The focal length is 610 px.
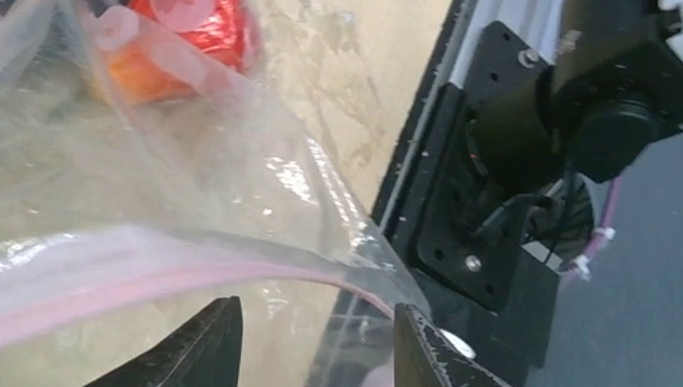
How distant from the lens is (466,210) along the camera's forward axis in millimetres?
361

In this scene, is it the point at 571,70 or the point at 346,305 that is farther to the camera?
the point at 346,305

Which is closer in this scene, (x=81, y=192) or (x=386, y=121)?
(x=81, y=192)

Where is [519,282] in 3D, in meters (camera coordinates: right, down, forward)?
(0.109, 0.055, 0.373)

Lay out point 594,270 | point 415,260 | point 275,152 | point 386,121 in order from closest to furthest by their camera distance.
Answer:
point 275,152 → point 415,260 → point 386,121 → point 594,270

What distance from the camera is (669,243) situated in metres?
0.47

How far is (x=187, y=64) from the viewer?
9.79 inches

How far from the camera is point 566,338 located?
1.257ft

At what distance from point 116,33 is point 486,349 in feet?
0.82

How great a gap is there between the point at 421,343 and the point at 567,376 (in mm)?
305

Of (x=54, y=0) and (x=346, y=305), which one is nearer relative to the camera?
(x=54, y=0)

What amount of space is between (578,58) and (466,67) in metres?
0.14

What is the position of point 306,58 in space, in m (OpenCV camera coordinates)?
(-0.019, -0.075, 0.346)

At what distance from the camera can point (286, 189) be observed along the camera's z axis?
30.7cm

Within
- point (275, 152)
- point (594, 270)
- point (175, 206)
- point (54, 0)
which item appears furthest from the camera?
point (594, 270)

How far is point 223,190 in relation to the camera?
28.7cm

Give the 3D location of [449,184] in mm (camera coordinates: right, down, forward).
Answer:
(64, -5, 361)

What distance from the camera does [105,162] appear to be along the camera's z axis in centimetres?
25.4

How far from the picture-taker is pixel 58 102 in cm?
24.3

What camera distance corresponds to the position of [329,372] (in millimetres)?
297

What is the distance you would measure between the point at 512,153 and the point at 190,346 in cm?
27.4

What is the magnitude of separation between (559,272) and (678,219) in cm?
16.4

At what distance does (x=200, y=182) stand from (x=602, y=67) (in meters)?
0.19
